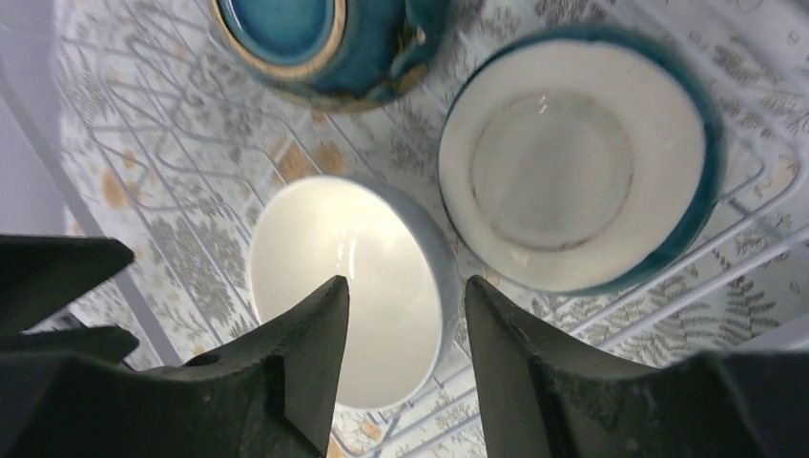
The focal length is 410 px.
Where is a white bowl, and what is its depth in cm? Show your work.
Location: (341, 226)
Edge pixels: (276, 195), (436, 364)
Apparent size = sqrt((436 - 276)**2 + (364 - 195)**2) = 233 px
True size ~ 11.0 cm
Distance = focal length * true size / apparent size = 410 * 11.0 / 233 = 19.4 cm
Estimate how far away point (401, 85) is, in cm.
19.6
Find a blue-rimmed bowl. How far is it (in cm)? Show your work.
Location: (661, 145)
Edge pixels: (444, 133), (721, 185)
Apparent size = sqrt((721 - 444)**2 + (185 - 133)**2) = 282 px
True size ~ 9.7 cm
Distance = focal length * true size / apparent size = 410 * 9.7 / 282 = 14.1 cm
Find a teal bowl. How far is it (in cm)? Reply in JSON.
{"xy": [588, 33], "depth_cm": 14.2}
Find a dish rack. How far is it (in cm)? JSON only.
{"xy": [433, 425], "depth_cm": 29.9}
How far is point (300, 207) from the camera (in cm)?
20.4
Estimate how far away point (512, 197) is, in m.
0.149
